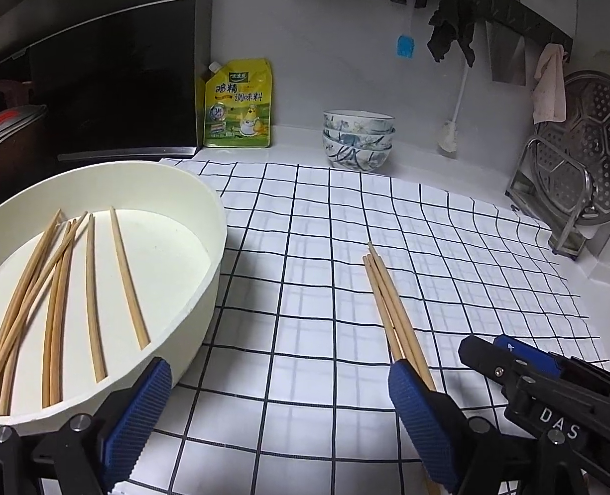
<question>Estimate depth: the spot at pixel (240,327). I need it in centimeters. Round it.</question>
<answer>23</answer>
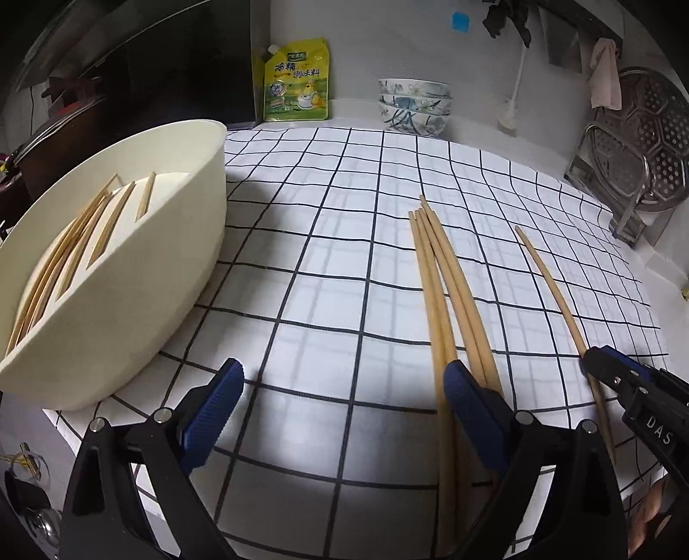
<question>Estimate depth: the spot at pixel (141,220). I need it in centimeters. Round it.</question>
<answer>8</answer>
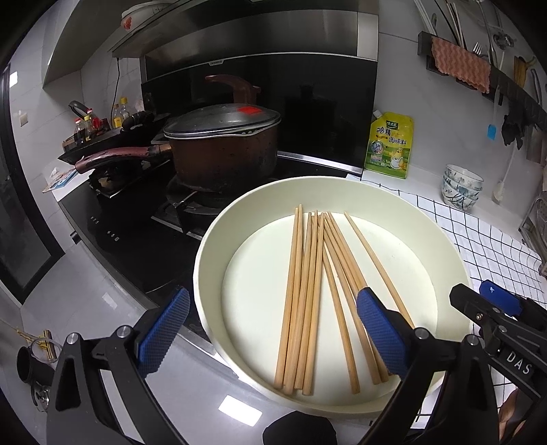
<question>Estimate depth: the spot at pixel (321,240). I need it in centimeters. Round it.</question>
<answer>26</answer>
